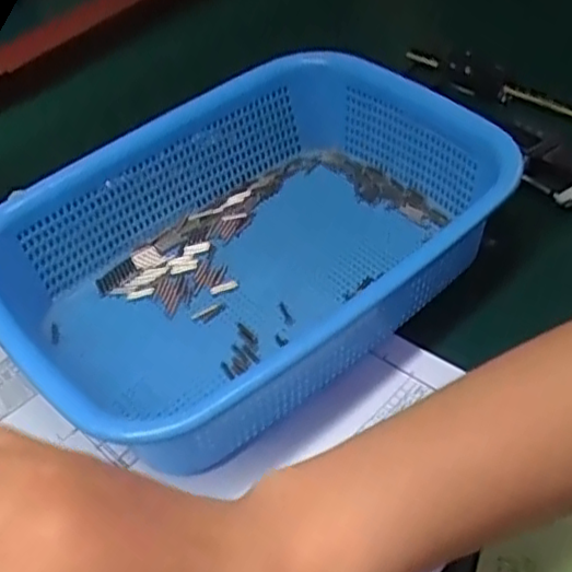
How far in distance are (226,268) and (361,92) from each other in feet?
0.476

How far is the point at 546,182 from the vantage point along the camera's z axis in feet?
1.573

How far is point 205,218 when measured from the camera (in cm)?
49.8

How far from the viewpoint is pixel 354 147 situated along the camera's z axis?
1.672ft

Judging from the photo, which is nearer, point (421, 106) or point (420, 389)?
point (420, 389)

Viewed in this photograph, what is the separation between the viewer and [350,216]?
48.2 cm

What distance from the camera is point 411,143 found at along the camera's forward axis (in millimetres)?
471

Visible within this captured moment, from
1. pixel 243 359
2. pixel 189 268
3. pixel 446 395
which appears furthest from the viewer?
pixel 189 268

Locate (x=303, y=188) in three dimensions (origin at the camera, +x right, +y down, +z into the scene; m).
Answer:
(0.012, -0.066, 0.506)

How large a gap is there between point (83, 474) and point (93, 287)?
305 millimetres

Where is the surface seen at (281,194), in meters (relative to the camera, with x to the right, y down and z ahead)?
(-0.003, -0.062, 0.503)

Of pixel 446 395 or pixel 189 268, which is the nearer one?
pixel 446 395

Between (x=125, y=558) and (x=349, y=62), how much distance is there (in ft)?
1.260

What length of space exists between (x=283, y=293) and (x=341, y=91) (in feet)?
0.479

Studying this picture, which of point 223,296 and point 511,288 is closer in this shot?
point 223,296

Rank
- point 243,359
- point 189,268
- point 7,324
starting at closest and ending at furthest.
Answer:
point 7,324
point 243,359
point 189,268

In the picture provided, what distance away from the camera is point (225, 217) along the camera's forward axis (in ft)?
1.621

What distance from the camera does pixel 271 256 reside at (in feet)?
1.519

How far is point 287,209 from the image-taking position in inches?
19.30

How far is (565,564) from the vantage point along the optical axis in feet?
1.028

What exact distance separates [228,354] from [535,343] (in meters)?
0.192

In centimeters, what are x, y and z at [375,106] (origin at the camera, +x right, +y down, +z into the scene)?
(5.8, -11.5, 47.8)

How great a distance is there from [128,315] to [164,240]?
6.5 cm
